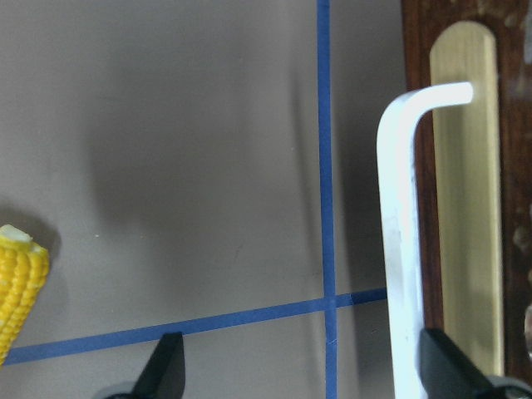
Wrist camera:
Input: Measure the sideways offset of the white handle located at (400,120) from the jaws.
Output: Right by 0.032 meters
